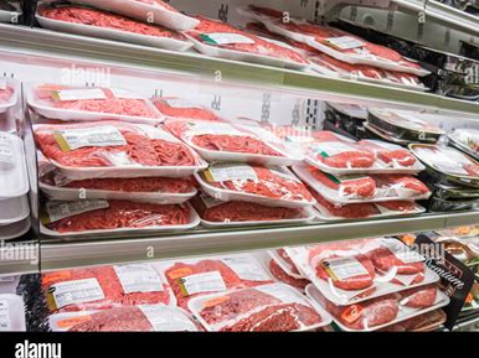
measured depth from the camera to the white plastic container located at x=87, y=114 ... 93.2 cm
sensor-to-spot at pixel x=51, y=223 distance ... 82.7 cm
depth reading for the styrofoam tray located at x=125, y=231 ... 86.5 cm
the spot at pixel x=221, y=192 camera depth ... 95.2 cm
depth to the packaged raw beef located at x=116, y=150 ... 87.5 cm
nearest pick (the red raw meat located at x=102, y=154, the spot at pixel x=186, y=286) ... The red raw meat located at x=102, y=154
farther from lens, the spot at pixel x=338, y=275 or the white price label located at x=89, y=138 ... The spot at pixel x=338, y=275
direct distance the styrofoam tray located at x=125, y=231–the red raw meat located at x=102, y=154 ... 10.6 cm
